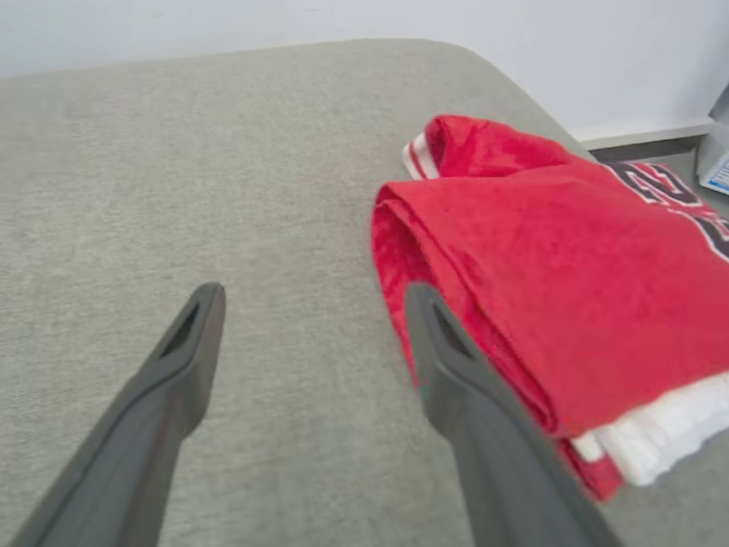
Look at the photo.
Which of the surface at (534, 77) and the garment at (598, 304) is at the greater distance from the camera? In terms of distance to the camera, between the surface at (534, 77) and the garment at (598, 304) the larger belongs to the surface at (534, 77).
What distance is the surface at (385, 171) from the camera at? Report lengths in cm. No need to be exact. From the viewpoint of this photo, the surface at (385, 171) is 27 cm away.
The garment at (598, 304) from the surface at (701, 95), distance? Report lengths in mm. The actual distance between the garment at (598, 304) and the surface at (701, 95) is close to 867 mm.
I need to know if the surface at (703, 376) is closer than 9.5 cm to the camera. No.
